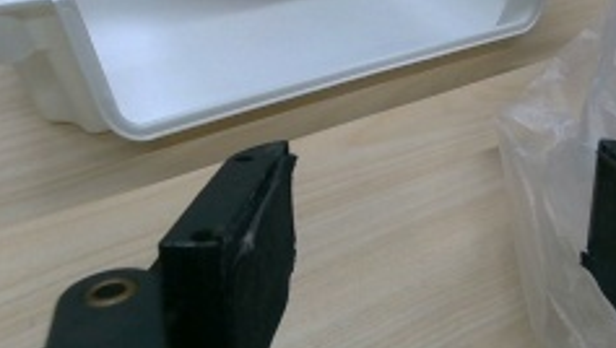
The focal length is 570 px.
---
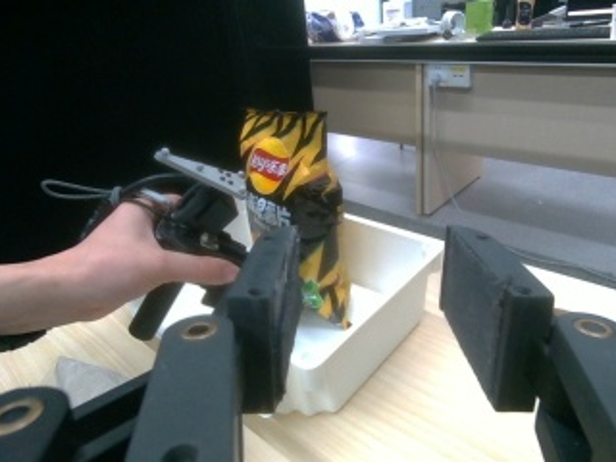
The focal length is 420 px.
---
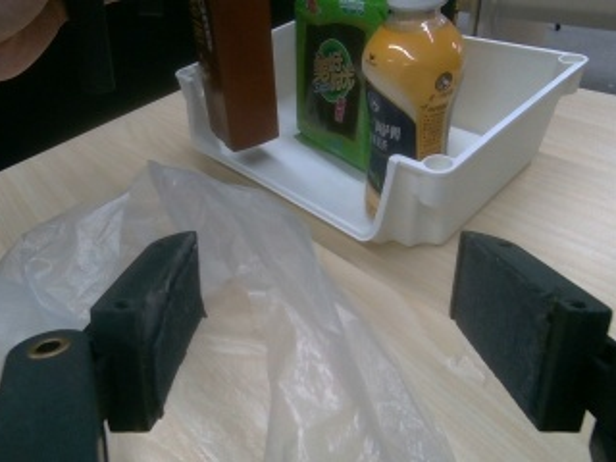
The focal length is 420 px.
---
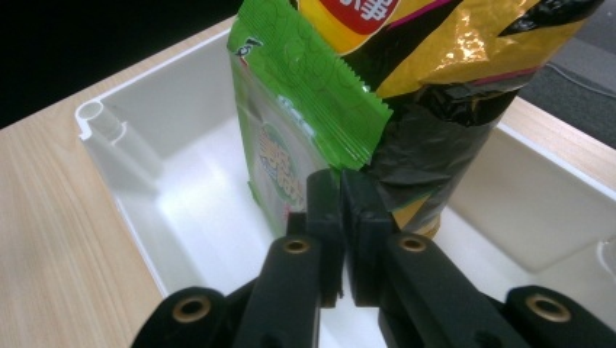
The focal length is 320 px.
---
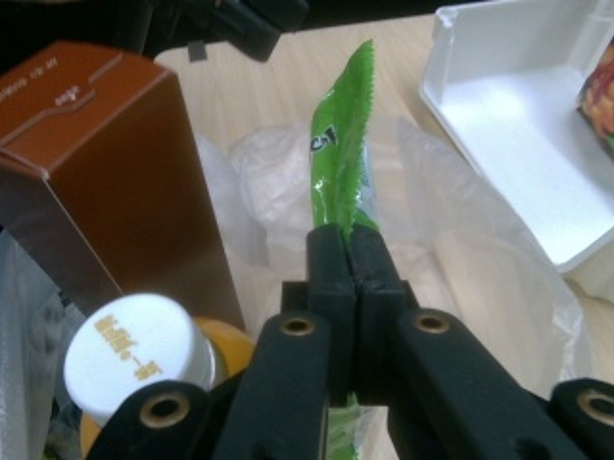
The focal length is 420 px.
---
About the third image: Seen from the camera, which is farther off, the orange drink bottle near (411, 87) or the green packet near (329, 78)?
green packet

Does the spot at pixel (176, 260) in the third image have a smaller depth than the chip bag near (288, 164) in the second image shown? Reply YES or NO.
YES

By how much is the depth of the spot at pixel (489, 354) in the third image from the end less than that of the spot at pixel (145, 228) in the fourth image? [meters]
0.142

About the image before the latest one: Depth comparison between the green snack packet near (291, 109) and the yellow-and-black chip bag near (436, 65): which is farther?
green snack packet

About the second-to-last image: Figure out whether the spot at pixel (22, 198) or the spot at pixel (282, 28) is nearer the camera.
spot at pixel (282, 28)

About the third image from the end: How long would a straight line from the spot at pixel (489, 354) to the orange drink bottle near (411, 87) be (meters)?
0.185

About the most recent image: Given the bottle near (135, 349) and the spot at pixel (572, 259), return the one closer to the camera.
bottle near (135, 349)

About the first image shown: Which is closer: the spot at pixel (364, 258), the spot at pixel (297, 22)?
spot at pixel (364, 258)

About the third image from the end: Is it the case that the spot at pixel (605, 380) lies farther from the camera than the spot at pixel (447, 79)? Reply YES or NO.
NO

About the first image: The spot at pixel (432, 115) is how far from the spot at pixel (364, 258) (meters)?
0.093

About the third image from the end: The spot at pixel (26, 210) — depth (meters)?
0.395

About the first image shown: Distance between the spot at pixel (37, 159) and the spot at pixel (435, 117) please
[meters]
0.182

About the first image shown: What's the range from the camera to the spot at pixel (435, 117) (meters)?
0.283

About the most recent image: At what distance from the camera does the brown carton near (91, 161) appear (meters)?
0.113

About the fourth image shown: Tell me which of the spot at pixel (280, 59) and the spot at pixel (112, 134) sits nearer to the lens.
spot at pixel (280, 59)

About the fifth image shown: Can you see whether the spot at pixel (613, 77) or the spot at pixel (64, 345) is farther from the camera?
spot at pixel (613, 77)

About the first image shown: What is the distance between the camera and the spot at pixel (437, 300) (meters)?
0.217

